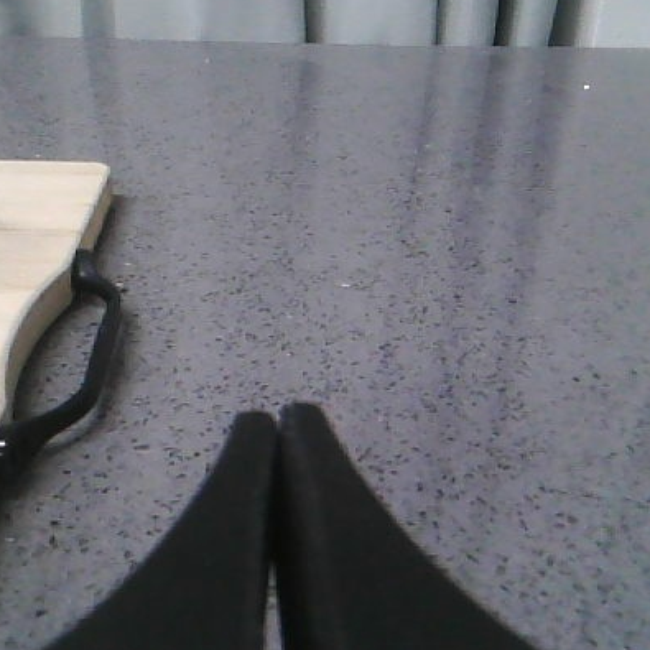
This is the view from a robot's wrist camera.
Aligning the TCP with the black handle at (15, 443) requires a shift to the left.
Looking through the camera, the black handle at (15, 443) is about twenty centimetres away.
